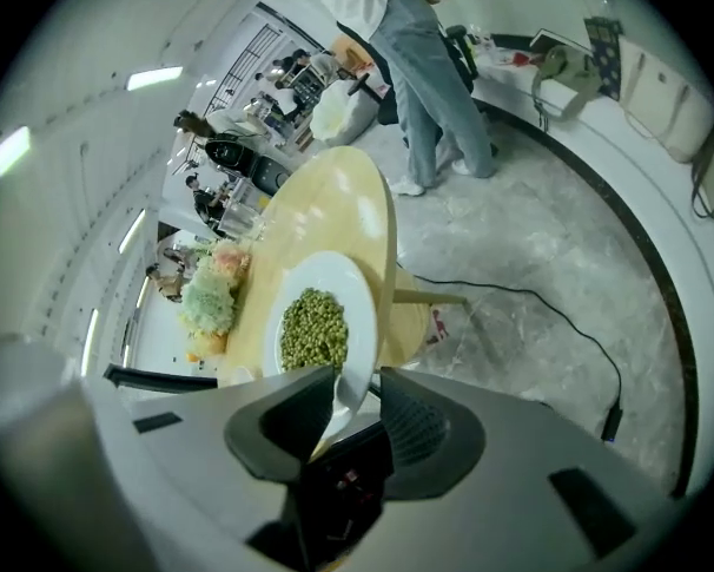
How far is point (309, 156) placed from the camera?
240.0 cm

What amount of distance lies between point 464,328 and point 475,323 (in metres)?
0.047

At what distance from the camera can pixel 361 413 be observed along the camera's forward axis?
795 mm

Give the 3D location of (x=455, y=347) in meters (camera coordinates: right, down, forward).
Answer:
(0.406, 0.255, 0.661)

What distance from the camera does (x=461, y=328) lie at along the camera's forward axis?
66.4 cm

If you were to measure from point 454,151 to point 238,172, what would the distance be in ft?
5.361

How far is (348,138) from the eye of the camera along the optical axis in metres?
1.590

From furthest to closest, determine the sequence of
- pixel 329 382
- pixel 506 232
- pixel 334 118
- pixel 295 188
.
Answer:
pixel 334 118
pixel 506 232
pixel 295 188
pixel 329 382

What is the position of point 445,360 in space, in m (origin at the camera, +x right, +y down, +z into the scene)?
(0.373, 0.313, 0.672)

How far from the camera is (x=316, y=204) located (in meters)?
0.222

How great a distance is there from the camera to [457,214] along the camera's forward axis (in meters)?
0.779

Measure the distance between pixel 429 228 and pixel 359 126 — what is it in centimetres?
153.7

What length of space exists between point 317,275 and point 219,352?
405 millimetres

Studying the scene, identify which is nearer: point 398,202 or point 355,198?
point 355,198

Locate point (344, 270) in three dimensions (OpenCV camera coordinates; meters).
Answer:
(-0.009, -0.011, 0.130)

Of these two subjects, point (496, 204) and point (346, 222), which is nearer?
point (346, 222)

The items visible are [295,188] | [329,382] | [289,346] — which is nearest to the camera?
[329,382]

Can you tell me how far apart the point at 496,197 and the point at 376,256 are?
0.922m

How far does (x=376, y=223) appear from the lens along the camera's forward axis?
134 millimetres

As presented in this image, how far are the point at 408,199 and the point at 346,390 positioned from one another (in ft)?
3.679

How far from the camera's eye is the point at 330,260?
0.139m

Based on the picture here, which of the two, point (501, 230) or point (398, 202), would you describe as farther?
point (398, 202)

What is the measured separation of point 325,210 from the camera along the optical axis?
7.78 inches
